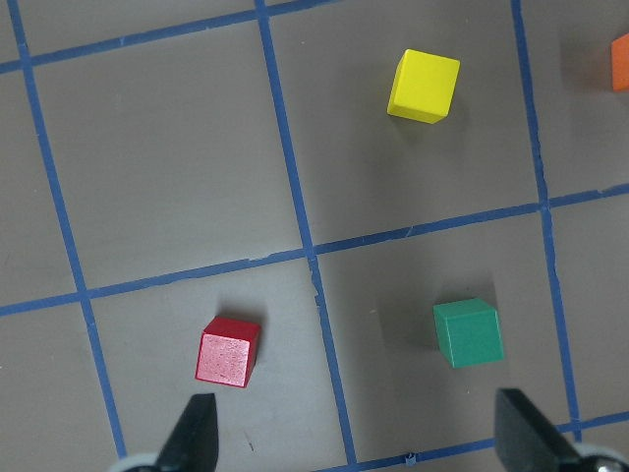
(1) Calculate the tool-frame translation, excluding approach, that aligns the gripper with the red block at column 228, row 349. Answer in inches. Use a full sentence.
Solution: To center the red block at column 228, row 349 on the tool axis, the gripper moves 3.8 inches to the left and 2.9 inches down.
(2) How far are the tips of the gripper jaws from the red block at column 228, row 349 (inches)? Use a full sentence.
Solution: Distance from the claw tips to the red block at column 228, row 349 is estimated at 11.1 inches.
